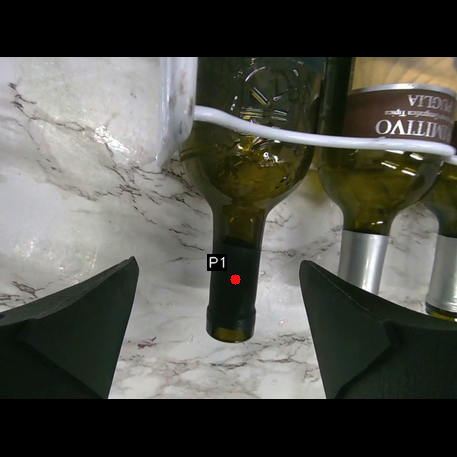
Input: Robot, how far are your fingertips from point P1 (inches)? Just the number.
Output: 0.5
